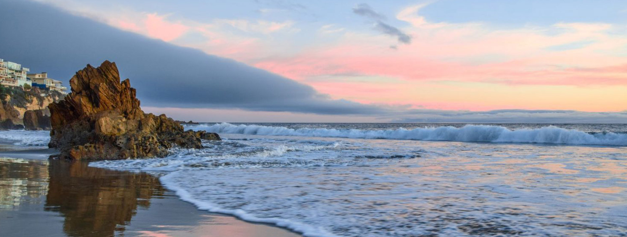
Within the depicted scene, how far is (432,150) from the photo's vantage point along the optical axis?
19422mm

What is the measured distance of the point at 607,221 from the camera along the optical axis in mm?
4996

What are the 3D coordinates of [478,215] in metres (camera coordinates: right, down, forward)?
(2.21, 1.30, 5.42)

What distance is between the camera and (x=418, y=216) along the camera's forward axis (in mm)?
5406

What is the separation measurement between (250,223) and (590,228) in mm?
4026

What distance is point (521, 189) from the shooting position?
7473mm

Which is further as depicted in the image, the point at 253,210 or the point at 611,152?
the point at 611,152

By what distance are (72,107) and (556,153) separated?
1969 cm

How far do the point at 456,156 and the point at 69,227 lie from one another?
1395 centimetres

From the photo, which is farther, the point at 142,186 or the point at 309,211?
the point at 142,186

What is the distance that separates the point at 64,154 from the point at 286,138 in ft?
69.0

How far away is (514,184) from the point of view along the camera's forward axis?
8.03 metres

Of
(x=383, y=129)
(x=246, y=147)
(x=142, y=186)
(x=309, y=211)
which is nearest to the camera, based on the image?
(x=309, y=211)

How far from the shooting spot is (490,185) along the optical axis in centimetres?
803

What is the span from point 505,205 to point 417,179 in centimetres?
305

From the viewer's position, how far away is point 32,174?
359 inches

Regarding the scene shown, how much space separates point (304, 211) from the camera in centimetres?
581

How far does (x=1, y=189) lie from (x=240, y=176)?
15.2ft

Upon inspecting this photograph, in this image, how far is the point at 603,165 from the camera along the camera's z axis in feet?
38.8

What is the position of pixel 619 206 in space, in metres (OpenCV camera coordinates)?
(4.45, 1.28, 5.87)

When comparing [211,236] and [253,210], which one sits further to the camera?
[253,210]

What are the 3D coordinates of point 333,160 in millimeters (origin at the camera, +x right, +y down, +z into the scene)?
(684, 1465, 14055)

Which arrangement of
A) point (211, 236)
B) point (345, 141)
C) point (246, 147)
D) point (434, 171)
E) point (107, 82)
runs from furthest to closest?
point (345, 141)
point (246, 147)
point (107, 82)
point (434, 171)
point (211, 236)
